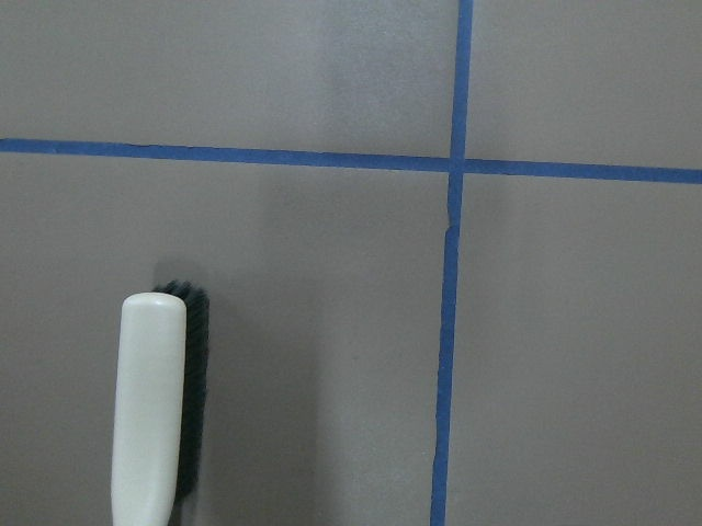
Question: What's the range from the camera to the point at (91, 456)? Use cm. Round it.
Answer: 36

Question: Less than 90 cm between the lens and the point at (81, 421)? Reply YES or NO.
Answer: YES.

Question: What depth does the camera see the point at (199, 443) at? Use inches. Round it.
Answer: 14

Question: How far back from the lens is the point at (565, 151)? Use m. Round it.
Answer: 0.35

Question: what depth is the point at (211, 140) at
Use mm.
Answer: 361

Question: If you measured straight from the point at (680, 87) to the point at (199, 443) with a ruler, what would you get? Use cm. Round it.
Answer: 42

